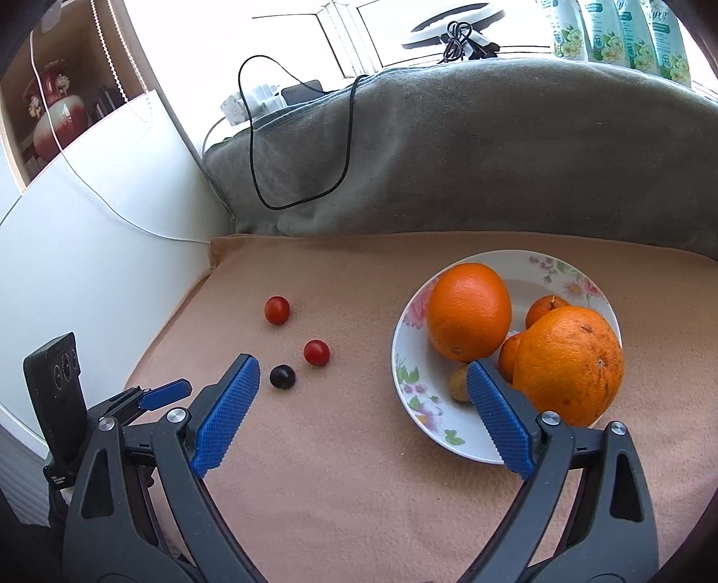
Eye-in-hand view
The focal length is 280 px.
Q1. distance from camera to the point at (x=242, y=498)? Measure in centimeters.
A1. ~16.6 cm

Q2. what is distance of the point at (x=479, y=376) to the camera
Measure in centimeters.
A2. ~9.9 cm

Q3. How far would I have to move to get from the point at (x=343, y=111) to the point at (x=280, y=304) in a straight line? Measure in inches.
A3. ~8.8 in

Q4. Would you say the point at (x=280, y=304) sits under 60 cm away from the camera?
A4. yes

